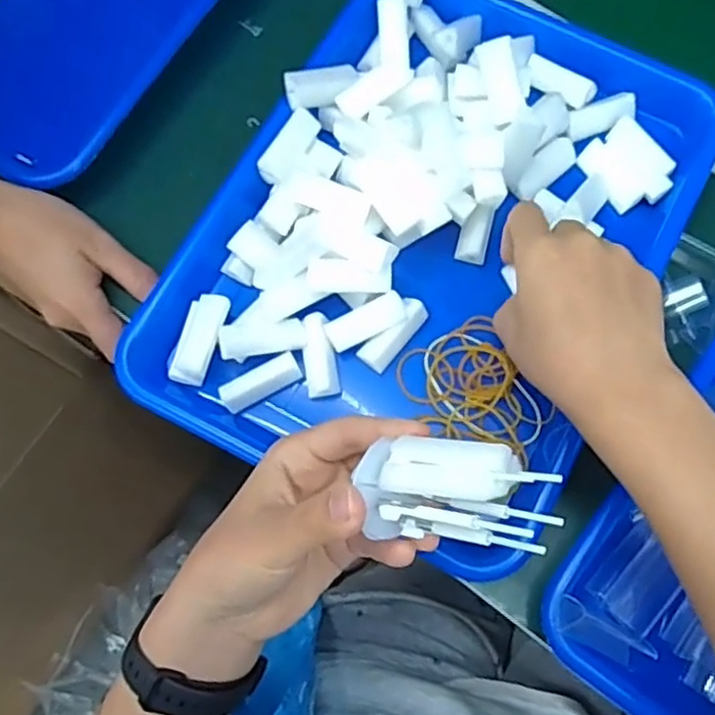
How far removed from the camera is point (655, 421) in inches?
10.86

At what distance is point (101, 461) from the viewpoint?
29.09 inches

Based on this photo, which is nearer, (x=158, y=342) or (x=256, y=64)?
(x=158, y=342)

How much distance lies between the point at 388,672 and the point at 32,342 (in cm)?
36.9

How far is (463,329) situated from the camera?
40.2 centimetres

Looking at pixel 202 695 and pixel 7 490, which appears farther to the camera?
pixel 7 490

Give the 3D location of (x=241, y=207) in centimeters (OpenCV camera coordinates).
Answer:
(-6.5, -8.7, 41.6)

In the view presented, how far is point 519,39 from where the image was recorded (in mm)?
435

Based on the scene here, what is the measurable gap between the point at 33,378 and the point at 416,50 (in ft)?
1.301

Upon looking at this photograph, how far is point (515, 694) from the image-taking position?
0.476m

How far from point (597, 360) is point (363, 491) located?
119mm

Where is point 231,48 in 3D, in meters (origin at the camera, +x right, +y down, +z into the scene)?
(-0.082, -0.207, 0.482)

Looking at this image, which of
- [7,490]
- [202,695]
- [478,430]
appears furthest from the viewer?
[7,490]

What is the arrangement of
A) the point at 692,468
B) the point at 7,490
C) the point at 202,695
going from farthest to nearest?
the point at 7,490, the point at 202,695, the point at 692,468

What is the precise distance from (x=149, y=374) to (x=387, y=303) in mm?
137

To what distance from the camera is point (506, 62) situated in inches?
15.67

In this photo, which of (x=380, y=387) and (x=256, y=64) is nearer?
(x=380, y=387)

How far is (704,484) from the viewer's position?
0.850 feet

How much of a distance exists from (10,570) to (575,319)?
24.71 inches

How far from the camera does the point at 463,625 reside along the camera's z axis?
1.772 ft

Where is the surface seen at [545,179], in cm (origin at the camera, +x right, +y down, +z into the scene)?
(11.8, -11.0, 42.1)

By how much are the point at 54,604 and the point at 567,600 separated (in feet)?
2.092

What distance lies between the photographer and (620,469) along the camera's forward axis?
28.0 cm
